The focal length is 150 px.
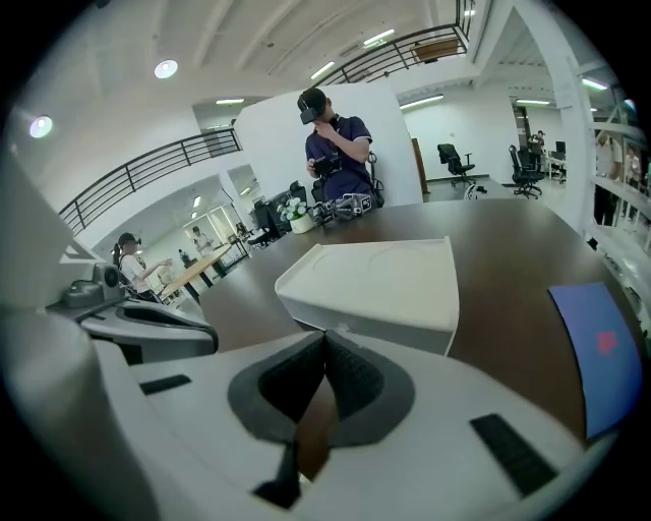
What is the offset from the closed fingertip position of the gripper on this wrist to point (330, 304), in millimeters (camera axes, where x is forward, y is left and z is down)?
(75, -12, 4)

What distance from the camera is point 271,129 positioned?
2690 mm

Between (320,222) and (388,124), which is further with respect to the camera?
(388,124)

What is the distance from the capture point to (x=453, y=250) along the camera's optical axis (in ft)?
0.882

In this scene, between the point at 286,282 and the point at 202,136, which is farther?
the point at 202,136

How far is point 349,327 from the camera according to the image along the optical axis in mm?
182

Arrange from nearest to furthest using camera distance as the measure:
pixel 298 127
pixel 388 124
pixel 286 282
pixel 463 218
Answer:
pixel 286 282 → pixel 463 218 → pixel 388 124 → pixel 298 127

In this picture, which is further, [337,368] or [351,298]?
[351,298]

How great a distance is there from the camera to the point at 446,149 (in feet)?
9.381

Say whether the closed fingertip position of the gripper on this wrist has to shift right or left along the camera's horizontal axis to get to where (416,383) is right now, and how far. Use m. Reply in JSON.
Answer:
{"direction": "right", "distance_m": 0.042}

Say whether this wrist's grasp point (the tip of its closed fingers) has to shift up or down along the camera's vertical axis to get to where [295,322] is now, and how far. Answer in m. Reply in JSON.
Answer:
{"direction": "down", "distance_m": 0.066}

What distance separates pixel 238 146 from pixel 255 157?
3.058 feet

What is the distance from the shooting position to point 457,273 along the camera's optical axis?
0.721ft

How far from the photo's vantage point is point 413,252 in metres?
0.195

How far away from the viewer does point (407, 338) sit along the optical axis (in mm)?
136

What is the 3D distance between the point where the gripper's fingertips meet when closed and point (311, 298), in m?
0.096

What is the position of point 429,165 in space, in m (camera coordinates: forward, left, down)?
(3.504, -2.989, -2.674)

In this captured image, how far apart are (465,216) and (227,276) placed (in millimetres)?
968

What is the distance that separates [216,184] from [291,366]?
5084 millimetres

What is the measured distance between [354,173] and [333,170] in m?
0.134

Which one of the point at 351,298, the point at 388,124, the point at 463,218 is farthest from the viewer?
the point at 388,124

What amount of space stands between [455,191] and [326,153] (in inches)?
144.71

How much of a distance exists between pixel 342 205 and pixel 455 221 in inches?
17.54

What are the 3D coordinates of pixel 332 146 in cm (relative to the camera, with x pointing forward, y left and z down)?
(81.3, -3.9, -68.6)

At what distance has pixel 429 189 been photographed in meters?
3.425

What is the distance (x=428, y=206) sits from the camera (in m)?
0.516

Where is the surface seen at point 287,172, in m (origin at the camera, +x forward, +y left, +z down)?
(3.086, 0.852, -1.905)
